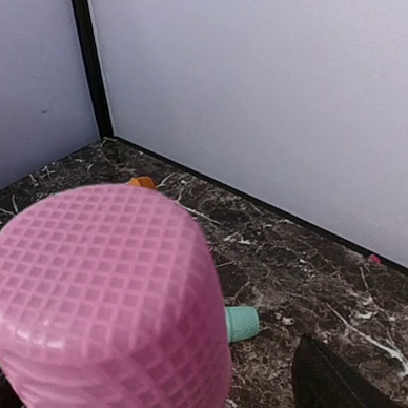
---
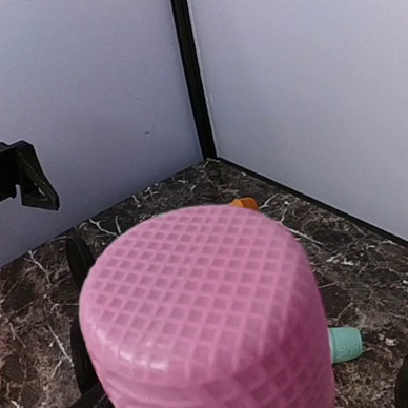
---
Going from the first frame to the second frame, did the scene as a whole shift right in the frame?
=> yes
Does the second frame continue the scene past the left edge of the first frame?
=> yes
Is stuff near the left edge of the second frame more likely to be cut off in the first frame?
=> yes
